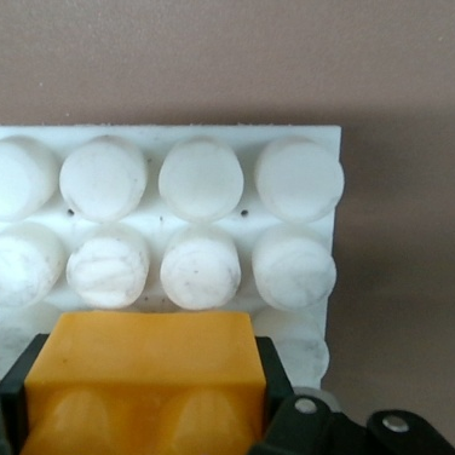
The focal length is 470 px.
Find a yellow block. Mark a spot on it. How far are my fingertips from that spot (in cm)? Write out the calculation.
Where the fingertips would meet: pixel (153, 356), depth ≈ 16.4 cm
Yellow block: pixel (144, 385), depth ≈ 11.7 cm
Ahead = object depth - fingertip depth = 11.7 - 16.4 = -4.7 cm
Right of the fingertips ≈ 0.1 cm
Down from the fingertips ≈ -1.1 cm
Straight-line distance = √(ahead² + right² + down²) = √((-4.7)² + 0.1² + (-1.1)²) = 4.8 cm
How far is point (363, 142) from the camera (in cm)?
16.7
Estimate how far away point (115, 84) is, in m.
0.164
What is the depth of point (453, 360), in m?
0.187
